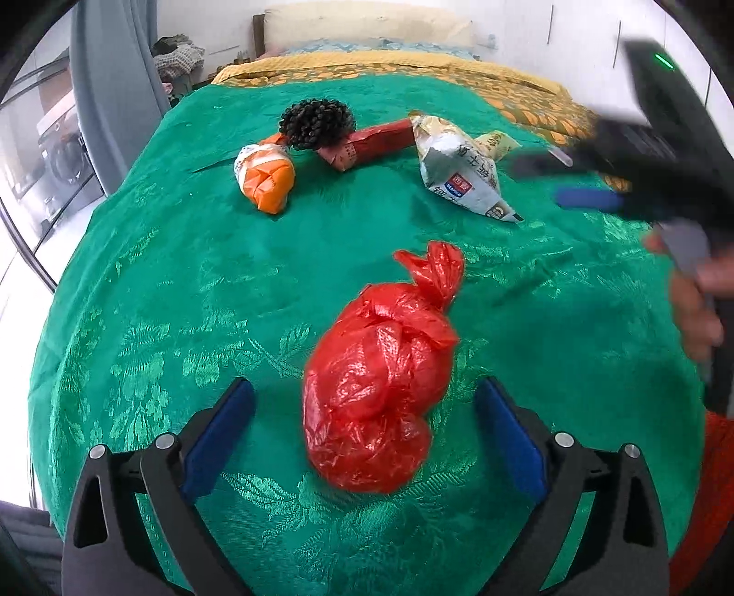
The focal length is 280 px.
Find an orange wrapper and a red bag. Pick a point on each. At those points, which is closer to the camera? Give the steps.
Orange wrapper: pixel (264, 166), depth ≈ 17.3 cm
Red bag: pixel (378, 369), depth ≈ 8.4 cm
Depths: 8.4 < 17.3
Closer: red bag
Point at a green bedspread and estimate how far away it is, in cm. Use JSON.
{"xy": [184, 290], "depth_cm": 14.3}
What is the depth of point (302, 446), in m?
0.098
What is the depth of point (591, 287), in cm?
14.7
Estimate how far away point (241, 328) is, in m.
0.129
